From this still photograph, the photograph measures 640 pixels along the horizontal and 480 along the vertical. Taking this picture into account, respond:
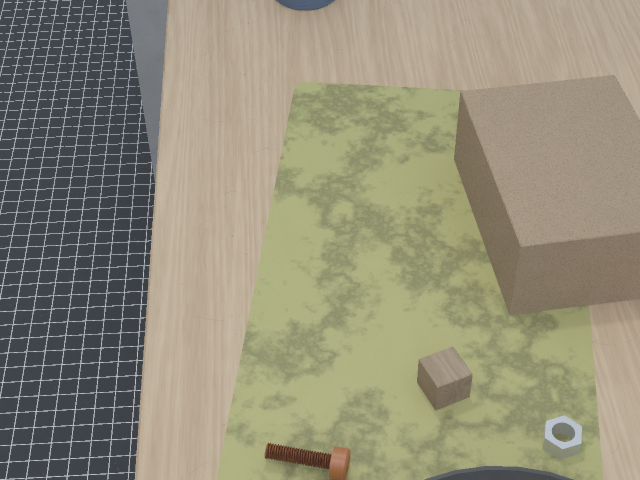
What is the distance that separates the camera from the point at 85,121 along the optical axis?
2423mm

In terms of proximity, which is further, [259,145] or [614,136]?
[259,145]

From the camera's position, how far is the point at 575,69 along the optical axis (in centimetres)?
112.5

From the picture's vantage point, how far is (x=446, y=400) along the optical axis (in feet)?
2.720

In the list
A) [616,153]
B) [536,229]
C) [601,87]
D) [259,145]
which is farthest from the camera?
[259,145]

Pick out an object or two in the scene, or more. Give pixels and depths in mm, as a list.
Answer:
- nut (565, 429): 812 mm
- box (554, 190): 882 mm

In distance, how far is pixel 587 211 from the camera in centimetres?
86.5

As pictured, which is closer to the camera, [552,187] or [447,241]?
[552,187]

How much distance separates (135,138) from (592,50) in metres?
1.405

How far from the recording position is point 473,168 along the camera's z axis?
95.9 centimetres

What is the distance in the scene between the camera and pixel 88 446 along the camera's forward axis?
183.5cm

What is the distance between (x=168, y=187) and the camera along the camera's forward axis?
3.315 ft

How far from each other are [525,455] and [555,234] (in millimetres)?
168

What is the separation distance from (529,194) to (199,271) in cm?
27.8

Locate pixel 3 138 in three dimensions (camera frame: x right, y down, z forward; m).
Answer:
(-0.674, -0.216, 2.387)

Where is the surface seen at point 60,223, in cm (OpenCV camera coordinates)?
(-51.0, -3.2, 220.3)

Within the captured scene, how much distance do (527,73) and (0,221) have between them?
1.379m

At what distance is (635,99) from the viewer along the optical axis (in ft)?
3.576
